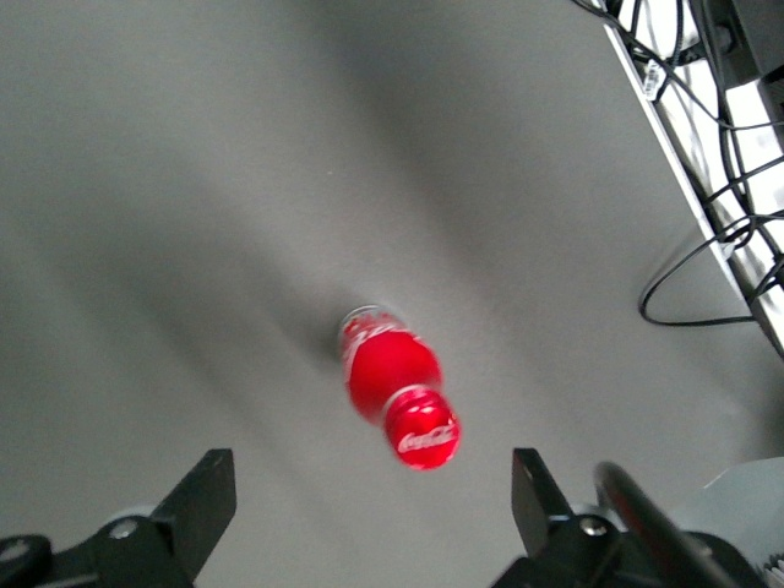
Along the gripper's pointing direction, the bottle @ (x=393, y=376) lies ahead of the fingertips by 2 inches.
